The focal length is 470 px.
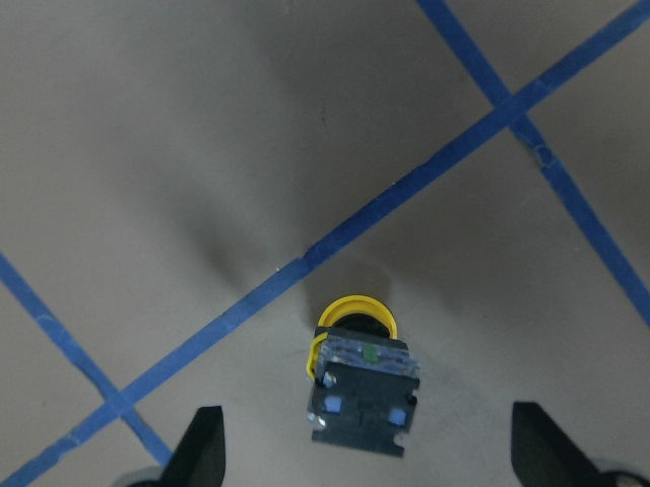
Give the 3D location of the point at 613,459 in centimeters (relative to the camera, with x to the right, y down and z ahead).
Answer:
(14.8, 11.0, 24.2)

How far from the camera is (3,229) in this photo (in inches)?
9.05

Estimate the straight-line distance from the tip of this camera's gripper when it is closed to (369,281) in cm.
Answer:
8.1

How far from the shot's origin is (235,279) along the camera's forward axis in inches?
9.10

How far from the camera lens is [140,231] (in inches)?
9.01

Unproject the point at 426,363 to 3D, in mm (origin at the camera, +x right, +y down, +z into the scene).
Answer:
(49, 59, 236)

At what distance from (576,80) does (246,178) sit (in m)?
0.159

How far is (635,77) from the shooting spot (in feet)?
0.702

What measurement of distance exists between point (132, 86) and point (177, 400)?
0.510ft

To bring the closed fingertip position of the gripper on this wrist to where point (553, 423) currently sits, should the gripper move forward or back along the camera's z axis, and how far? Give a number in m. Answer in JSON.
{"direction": "back", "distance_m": 0.032}

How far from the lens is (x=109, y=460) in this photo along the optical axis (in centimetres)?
24.6

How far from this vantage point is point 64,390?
0.791 ft

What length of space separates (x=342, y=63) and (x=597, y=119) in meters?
0.120

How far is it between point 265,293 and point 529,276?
0.423 ft

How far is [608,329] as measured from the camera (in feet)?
0.760

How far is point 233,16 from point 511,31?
12.6 cm

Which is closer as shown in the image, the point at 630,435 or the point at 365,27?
the point at 365,27

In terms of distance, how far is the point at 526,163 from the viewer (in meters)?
0.221

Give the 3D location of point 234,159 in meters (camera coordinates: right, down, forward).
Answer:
(-0.044, -0.041, 0.223)

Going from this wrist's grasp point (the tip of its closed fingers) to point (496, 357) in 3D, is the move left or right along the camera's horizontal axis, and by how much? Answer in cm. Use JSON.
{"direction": "right", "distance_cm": 7.1}

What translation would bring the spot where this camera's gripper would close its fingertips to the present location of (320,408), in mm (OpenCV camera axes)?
(-15, 2, 10)

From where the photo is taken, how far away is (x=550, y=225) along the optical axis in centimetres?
22.5

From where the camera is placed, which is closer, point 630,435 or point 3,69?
point 3,69

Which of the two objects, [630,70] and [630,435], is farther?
[630,435]

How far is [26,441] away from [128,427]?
2.18 inches
